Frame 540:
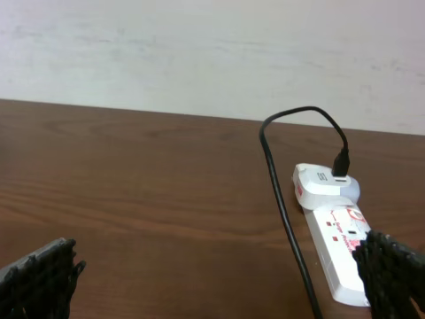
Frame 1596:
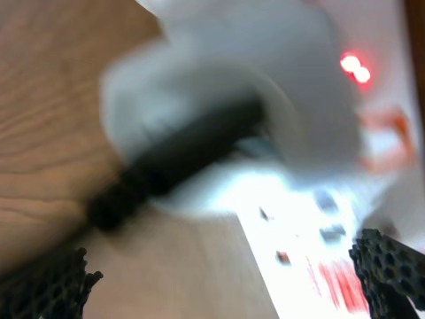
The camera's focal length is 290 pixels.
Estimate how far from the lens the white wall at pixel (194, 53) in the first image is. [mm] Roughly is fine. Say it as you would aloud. Five hundred sixty millimetres
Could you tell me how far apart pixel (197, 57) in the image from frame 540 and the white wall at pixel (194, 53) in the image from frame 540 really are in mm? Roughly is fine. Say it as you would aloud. Ten millimetres
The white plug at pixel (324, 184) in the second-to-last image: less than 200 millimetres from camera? No
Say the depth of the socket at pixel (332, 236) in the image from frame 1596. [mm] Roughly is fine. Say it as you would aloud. One hundred seven millimetres
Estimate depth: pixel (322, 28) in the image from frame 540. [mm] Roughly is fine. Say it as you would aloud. Five hundred twenty-nine millimetres
